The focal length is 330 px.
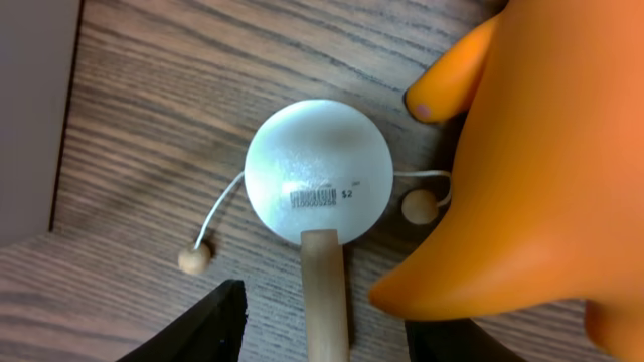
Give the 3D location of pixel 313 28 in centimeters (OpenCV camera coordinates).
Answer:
(-0.2, -5.2, 11.2)

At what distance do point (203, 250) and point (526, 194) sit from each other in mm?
105

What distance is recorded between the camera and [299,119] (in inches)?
4.14

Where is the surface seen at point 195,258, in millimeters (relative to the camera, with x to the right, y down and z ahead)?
(-45, 29, 119)

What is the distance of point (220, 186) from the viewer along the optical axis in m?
0.123

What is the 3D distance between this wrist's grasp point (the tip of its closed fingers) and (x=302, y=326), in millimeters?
42

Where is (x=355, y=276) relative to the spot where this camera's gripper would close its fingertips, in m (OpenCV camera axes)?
(0.014, 0.002, 0.029)

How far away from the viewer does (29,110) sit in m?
0.107

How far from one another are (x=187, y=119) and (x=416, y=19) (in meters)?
0.088

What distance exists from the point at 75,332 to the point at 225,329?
102mm

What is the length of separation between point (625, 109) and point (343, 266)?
0.093 m

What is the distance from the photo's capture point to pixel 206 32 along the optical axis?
0.378ft

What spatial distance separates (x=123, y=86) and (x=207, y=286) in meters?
0.083

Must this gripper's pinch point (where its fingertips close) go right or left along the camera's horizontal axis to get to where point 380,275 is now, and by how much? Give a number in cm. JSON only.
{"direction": "right", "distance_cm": 2.4}

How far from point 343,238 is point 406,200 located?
0.085 ft

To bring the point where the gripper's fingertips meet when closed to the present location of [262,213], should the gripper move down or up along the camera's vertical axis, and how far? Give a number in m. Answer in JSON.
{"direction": "up", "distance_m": 0.023}

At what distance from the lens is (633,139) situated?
5.1 cm

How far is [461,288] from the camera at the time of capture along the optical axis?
6.2cm

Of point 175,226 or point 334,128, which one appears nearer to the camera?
point 334,128

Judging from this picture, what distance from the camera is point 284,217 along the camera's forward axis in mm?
109

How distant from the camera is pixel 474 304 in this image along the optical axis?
0.062 m

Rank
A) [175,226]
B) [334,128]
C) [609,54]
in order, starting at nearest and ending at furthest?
[609,54] → [334,128] → [175,226]

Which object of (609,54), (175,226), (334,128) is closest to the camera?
(609,54)

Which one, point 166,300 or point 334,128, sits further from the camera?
point 166,300

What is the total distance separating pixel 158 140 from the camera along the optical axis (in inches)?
4.83

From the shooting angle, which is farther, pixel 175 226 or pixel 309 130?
pixel 175 226

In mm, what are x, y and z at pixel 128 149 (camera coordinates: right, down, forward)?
(-73, -12, 124)
